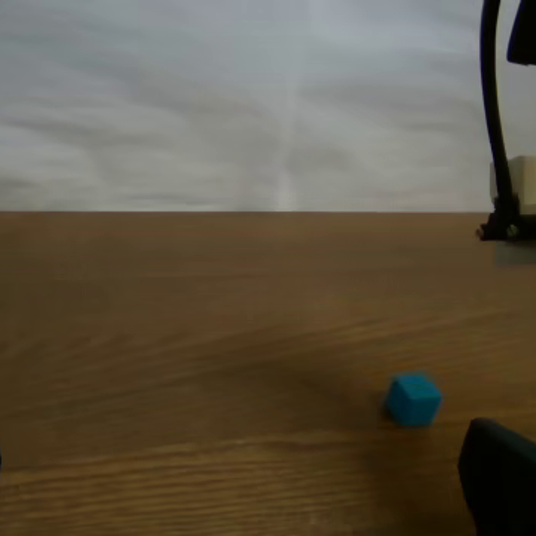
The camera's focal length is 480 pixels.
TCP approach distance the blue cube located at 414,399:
201 mm
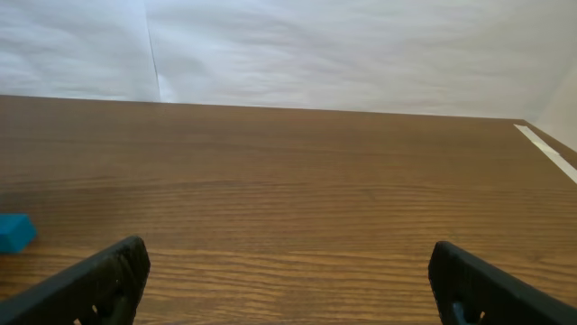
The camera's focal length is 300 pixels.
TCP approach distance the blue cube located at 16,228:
142 mm
